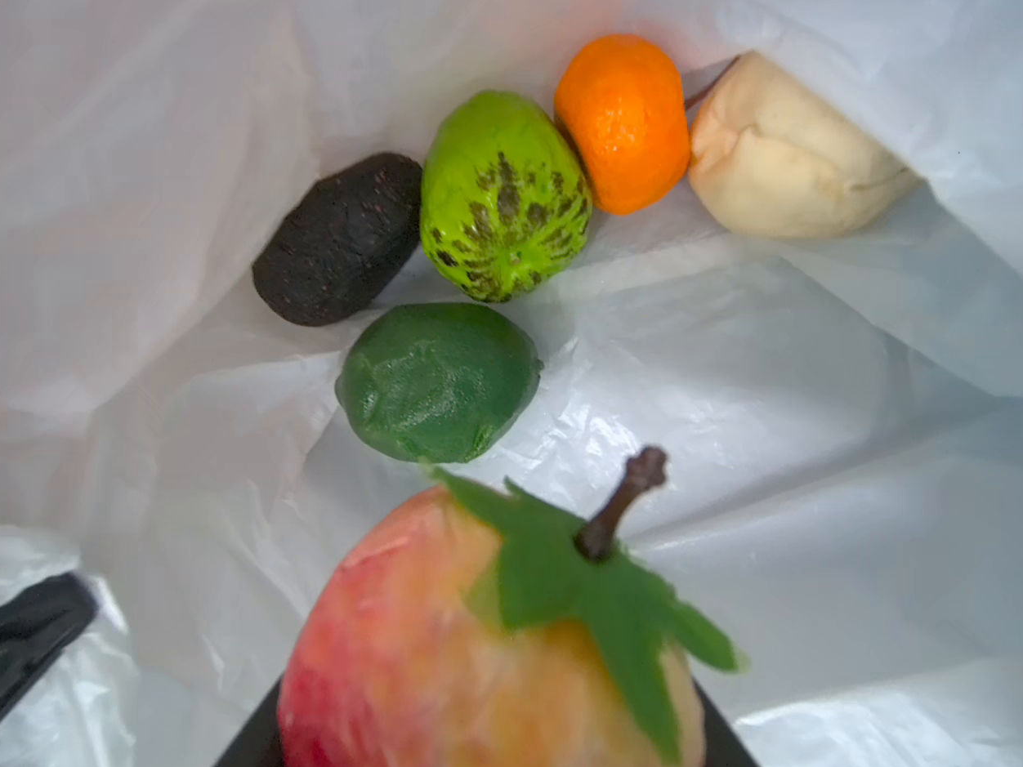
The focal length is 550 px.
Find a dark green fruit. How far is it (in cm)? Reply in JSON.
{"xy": [441, 372], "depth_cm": 21.5}
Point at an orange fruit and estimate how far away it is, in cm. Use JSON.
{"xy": [621, 86], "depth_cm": 19.4}
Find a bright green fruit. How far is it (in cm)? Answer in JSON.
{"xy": [507, 199], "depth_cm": 19.8}
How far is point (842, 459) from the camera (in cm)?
22.1
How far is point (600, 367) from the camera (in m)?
0.249
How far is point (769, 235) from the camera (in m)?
0.207
